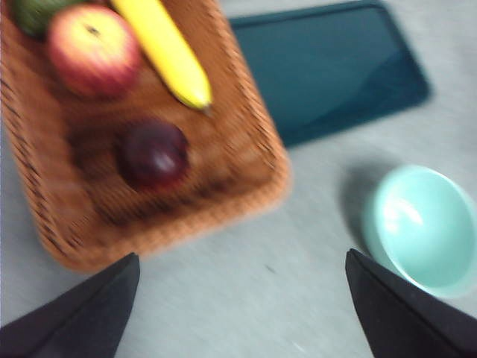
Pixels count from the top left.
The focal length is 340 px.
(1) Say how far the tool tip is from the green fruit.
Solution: 11.1 inches.
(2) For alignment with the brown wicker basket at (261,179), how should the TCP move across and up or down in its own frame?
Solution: Right 0.5 inches and down 1.3 inches.
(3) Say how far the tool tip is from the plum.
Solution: 6.2 inches.
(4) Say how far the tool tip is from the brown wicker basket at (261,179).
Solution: 7.0 inches.
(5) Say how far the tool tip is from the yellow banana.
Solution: 9.5 inches.
